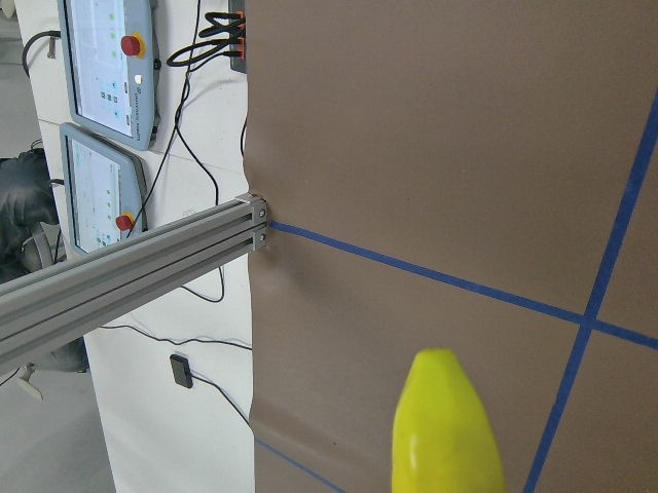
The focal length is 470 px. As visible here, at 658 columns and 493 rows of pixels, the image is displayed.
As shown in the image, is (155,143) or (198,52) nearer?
(198,52)

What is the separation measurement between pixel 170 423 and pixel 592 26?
1.167m

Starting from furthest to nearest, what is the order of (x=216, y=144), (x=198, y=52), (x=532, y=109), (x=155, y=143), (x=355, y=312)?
1. (x=155, y=143)
2. (x=216, y=144)
3. (x=198, y=52)
4. (x=355, y=312)
5. (x=532, y=109)

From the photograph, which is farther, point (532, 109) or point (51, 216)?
point (51, 216)

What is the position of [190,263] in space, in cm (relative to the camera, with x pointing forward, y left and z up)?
(50.9, 14.9, -2.0)

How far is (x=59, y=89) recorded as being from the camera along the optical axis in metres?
0.946

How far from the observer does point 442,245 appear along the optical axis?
0.480 meters

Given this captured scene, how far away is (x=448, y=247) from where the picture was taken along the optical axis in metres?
0.476

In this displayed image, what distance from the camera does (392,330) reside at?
1.804 ft

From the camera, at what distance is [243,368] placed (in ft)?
3.011

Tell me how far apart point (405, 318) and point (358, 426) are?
196 mm

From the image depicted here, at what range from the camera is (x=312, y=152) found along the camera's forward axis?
528mm

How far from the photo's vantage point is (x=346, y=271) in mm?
558

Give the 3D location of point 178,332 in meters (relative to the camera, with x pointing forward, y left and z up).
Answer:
(1.002, 0.319, -0.185)

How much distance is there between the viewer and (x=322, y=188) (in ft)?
1.765

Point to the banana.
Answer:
(447, 427)

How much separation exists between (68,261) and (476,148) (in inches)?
14.79

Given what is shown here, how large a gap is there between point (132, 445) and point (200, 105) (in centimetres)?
103.6
